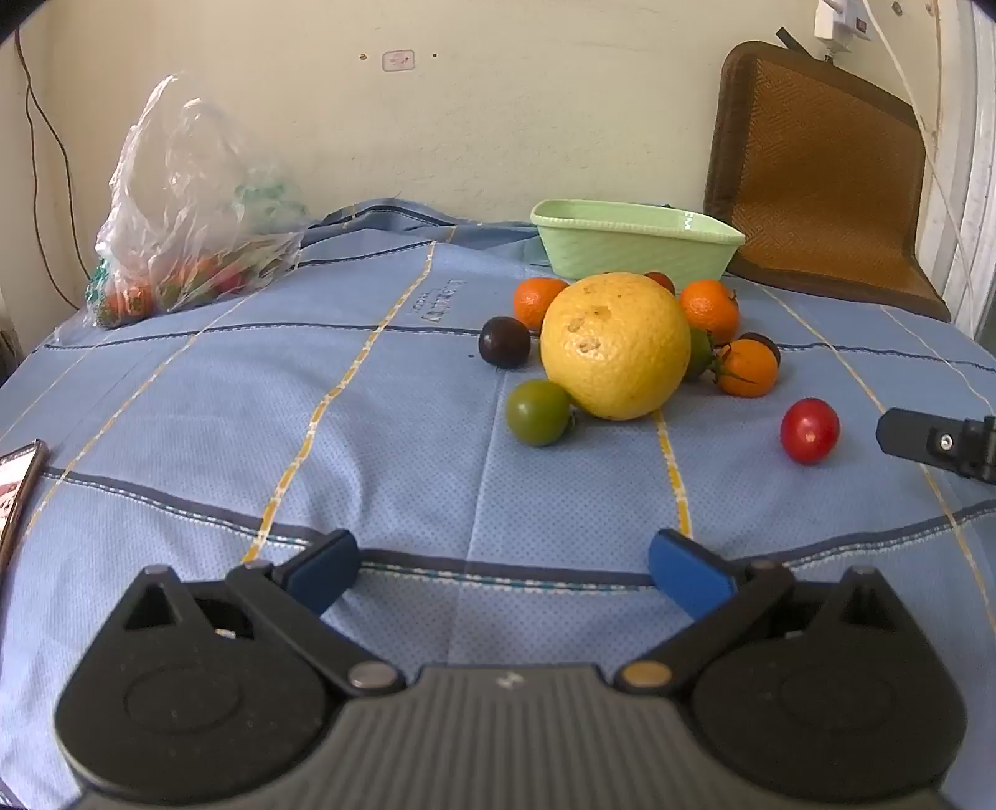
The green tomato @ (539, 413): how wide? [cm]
approx. 2.8cm

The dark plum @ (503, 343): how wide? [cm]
approx. 2.8cm

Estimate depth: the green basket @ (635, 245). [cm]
approx. 31.7cm

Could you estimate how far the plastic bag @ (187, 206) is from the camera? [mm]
approx. 320mm

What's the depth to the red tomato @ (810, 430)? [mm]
approx. 171mm

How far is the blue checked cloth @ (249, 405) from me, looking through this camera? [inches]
approx. 8.7in

